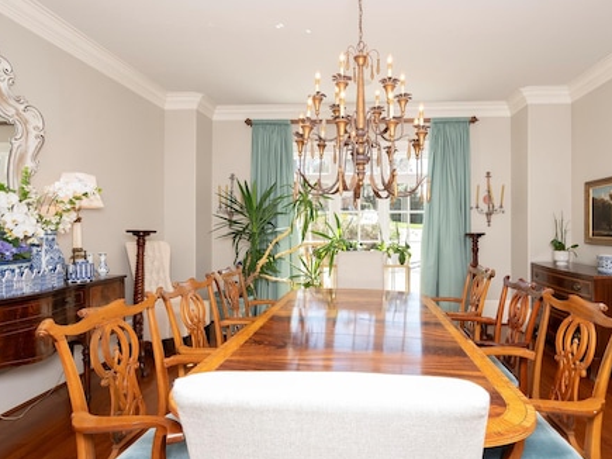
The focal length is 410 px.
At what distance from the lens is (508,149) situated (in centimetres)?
472

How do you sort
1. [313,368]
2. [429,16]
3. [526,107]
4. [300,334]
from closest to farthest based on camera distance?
[313,368] → [300,334] → [429,16] → [526,107]

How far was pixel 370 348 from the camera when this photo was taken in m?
1.59

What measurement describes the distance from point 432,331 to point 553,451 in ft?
2.22

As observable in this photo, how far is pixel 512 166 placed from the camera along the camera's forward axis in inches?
184

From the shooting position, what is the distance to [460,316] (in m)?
2.39

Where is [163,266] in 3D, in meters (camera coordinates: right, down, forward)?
(-1.41, 0.38, 4.30)

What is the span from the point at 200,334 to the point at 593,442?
1.77 metres

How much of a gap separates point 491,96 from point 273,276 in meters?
3.27

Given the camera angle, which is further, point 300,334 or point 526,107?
point 526,107

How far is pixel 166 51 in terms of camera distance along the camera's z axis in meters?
3.68

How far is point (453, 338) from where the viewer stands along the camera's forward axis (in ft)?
5.67

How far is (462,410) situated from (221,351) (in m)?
1.15

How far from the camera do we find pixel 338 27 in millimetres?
3098

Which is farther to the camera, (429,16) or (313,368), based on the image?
(429,16)

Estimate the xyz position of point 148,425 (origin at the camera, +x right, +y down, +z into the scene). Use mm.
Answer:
(-437, 555, 1190)

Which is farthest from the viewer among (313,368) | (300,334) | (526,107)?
(526,107)

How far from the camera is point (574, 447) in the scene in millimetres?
1340

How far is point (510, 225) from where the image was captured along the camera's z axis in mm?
4702

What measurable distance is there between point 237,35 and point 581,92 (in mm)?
3432

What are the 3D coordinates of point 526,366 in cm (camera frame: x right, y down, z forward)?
(109, 67, 189)

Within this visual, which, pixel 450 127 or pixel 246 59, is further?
pixel 450 127

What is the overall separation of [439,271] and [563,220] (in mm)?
1446
